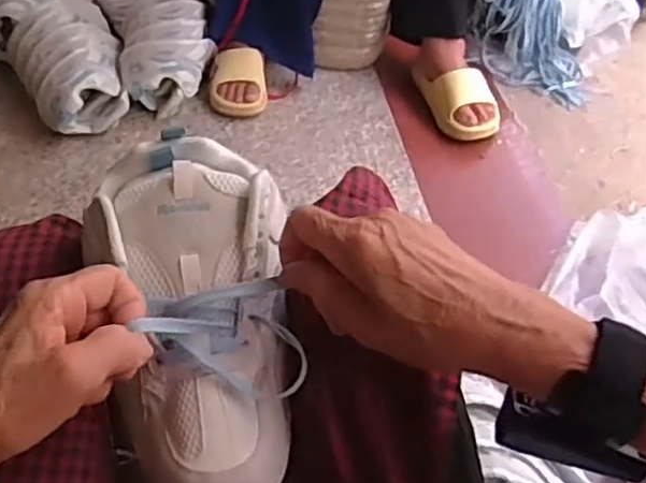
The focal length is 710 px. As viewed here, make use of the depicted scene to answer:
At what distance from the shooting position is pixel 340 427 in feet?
1.355

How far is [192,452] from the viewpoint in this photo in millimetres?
384

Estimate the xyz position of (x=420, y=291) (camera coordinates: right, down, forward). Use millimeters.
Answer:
(46, 24, 358)

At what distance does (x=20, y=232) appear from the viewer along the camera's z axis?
1.498 ft

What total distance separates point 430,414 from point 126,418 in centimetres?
18.0

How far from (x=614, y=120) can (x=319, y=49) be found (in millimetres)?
566

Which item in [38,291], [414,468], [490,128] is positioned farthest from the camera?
[490,128]

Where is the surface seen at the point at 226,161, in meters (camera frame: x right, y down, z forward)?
(-0.065, -0.053, 0.467)

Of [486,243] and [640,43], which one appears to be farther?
[640,43]

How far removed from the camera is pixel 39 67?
1.163m

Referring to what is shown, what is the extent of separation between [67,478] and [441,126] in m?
0.985

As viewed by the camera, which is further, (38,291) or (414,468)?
(414,468)

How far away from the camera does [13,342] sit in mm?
310

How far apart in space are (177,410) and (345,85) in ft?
3.425

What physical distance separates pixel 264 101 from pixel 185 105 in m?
0.145

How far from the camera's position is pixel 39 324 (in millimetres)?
319

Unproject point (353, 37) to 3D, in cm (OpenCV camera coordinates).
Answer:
(5.2, -37.8, 132.0)

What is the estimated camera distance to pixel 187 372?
15.81 inches

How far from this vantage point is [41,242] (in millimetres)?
449

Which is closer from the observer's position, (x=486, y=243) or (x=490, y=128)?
(x=486, y=243)

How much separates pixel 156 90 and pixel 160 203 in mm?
878

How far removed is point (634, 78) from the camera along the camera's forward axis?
1.517 m

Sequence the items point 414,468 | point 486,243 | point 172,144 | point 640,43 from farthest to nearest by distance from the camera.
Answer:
point 640,43, point 486,243, point 172,144, point 414,468
